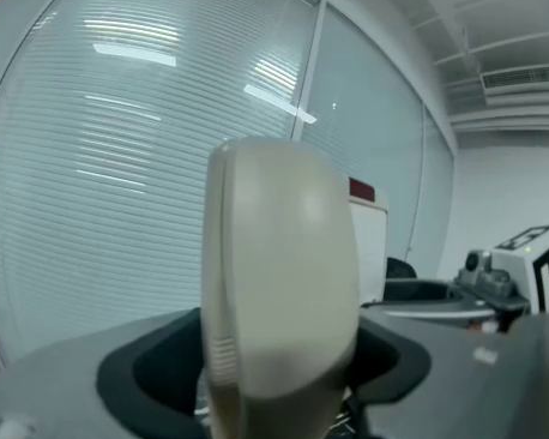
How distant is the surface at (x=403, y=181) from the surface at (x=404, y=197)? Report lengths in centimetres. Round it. 11cm.
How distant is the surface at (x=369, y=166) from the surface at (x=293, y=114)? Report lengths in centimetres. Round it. 52cm.
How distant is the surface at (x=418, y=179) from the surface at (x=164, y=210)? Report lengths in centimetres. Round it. 167cm.
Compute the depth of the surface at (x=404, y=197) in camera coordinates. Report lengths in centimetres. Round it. 113cm.
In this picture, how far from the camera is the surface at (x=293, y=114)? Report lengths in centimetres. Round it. 67cm.
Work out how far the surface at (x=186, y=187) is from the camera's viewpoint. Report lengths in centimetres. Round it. 54cm.
